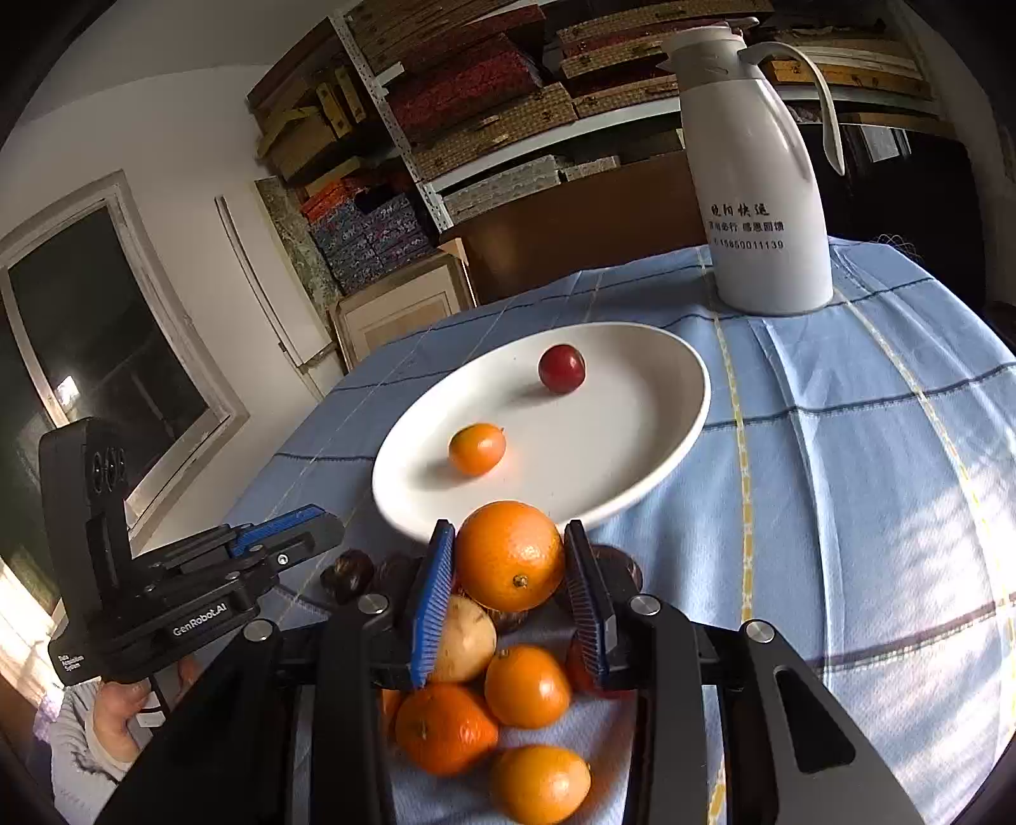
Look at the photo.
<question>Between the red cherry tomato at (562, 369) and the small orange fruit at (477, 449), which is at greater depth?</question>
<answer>red cherry tomato</answer>
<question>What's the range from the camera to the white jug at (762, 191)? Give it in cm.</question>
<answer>24.1</answer>
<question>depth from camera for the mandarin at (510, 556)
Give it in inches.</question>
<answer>4.1</answer>
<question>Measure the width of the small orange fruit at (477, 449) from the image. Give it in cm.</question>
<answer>4.3</answer>
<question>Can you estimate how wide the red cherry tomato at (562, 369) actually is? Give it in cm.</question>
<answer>4.0</answer>
